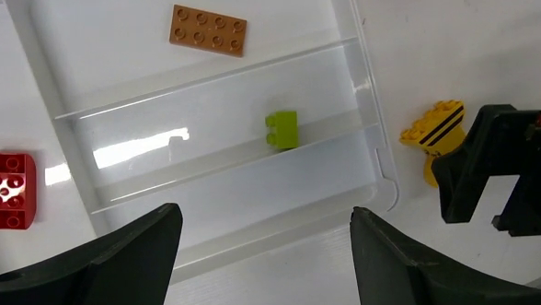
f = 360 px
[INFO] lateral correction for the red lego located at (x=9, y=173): 0.210 meters to the left
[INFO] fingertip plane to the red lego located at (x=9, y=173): 0.099 meters
